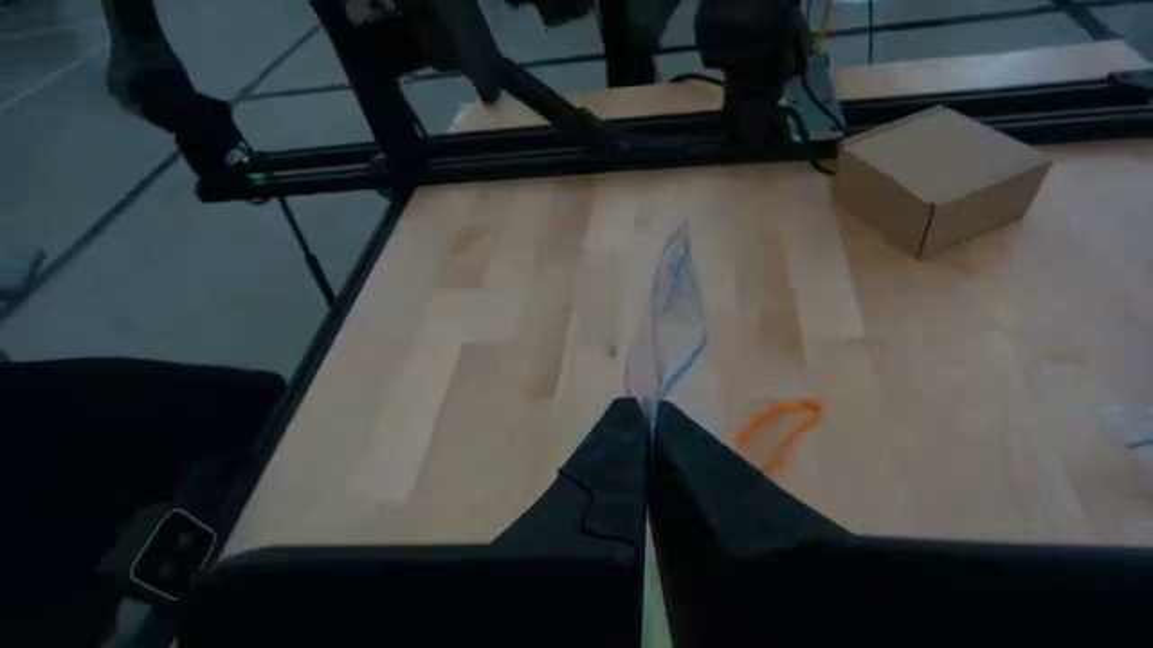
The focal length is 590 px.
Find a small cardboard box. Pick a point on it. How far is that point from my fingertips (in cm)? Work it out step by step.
Where the fingertips would meet: pixel (636, 426), depth ~ 10.9 cm
Small cardboard box: pixel (939, 179), depth ~ 42.9 cm
Forward = object depth - fingertip depth = 42.9 - 10.9 = 32.0 cm
Right of the fingertips ~ 25.6 cm
Down from the fingertips ~ -12.8 cm
Straight-line distance = sqrt(forward**2 + right**2 + down**2) = sqrt(32.0**2 + 25.6**2 + (-12.8)**2) = 42.9 cm
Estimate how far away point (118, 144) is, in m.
2.719
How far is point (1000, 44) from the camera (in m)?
2.105
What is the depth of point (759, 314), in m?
0.439
